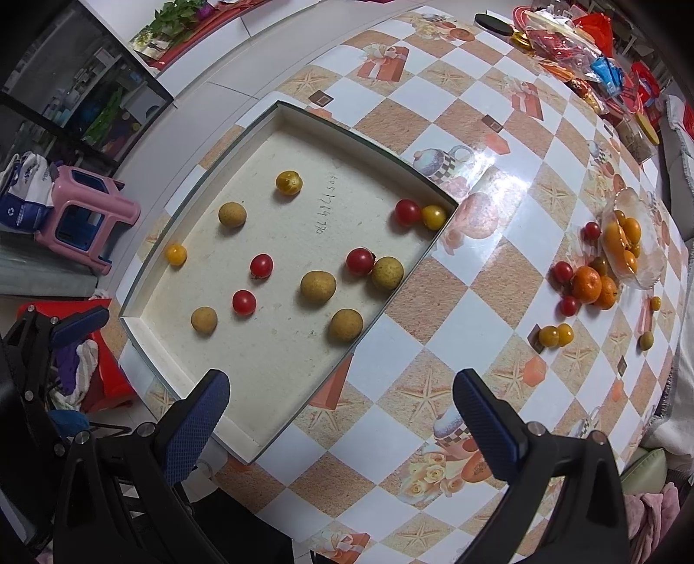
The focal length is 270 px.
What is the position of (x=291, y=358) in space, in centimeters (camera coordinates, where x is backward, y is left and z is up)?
(-22.8, 4.3, -5.5)

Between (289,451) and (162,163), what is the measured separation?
1316 millimetres

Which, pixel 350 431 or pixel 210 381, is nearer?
pixel 210 381

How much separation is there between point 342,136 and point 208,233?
0.163 meters

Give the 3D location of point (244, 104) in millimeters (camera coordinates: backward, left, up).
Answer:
(-909, 428, 858)

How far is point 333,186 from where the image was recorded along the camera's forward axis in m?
0.234

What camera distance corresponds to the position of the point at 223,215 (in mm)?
220

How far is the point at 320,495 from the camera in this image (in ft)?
0.711

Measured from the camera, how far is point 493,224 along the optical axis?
0.723 ft

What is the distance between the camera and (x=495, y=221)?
220mm

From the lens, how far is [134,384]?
0.799 feet

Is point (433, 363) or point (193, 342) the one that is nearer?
point (433, 363)

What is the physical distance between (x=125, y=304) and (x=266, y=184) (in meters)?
0.200

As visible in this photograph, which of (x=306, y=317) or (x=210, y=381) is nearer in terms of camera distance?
(x=210, y=381)

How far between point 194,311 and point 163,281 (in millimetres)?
75

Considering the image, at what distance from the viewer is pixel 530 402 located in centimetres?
20.2

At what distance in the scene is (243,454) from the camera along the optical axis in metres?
0.201

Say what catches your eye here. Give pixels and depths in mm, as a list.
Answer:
- shallow cream tray [249, 171]: 245 mm
- table [490, 277]: 217 mm
